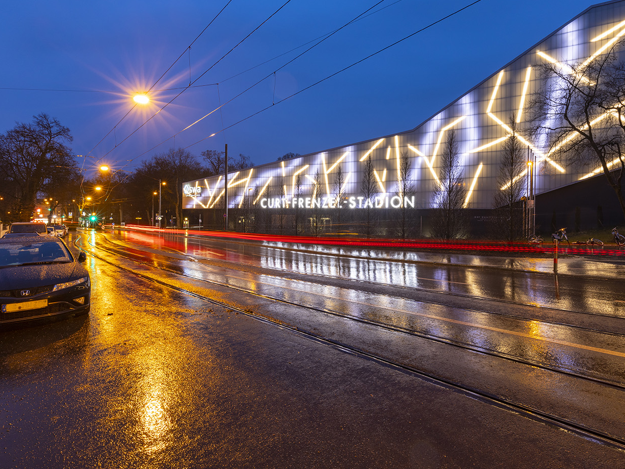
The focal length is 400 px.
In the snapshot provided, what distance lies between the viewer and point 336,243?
3242cm

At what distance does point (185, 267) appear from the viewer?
15.3 metres

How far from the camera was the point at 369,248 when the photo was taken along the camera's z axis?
26.7m

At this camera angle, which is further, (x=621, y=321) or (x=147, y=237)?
(x=147, y=237)

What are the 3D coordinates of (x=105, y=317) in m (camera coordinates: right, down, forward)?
(-3.75, 1.53, 7.72)

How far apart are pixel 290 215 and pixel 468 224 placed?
2136 centimetres

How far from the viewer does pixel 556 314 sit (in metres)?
7.08

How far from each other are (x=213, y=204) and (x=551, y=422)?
65154mm

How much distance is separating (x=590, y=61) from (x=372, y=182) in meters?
20.4

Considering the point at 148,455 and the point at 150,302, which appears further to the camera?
the point at 150,302

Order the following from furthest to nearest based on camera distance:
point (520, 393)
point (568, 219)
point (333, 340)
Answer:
point (568, 219)
point (333, 340)
point (520, 393)

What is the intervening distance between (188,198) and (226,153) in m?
31.7

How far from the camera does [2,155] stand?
5164cm

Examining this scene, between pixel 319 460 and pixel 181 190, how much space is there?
7894 cm

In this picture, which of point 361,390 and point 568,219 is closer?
point 361,390

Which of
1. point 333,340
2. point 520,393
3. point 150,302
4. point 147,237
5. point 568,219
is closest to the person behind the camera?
point 520,393

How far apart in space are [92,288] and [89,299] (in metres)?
4.38

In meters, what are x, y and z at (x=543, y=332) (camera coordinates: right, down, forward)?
(3.65, 1.55, 5.97)

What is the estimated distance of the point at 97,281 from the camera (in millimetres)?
12377

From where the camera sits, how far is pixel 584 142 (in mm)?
26023

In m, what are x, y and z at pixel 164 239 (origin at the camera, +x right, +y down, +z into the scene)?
(-13.39, 0.48, 38.07)

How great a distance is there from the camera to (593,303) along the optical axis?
804 centimetres

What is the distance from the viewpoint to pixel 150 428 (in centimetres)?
357
